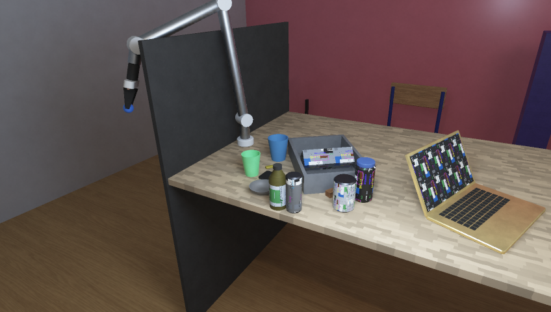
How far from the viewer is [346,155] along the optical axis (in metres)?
1.376

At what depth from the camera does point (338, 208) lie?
3.748ft

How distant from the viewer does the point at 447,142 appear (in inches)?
48.22

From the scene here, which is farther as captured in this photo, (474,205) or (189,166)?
(189,166)

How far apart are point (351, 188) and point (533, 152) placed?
40.14 inches

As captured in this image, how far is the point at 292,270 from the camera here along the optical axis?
6.826 ft

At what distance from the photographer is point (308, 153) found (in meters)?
1.367

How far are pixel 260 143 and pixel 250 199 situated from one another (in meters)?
0.521

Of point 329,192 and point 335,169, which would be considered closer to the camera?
point 329,192

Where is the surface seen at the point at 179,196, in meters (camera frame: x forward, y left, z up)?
(1.473, 0.412, -0.174)

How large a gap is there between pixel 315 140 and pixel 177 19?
76.6cm

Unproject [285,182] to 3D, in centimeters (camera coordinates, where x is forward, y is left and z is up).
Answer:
(113.7, -3.3, -8.9)

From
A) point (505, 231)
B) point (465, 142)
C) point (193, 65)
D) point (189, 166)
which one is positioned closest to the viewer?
point (505, 231)

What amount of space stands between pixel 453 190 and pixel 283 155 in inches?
26.52

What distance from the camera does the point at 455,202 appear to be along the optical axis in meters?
1.163

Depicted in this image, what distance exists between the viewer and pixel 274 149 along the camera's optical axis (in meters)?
1.488

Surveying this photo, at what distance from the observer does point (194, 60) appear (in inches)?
55.17
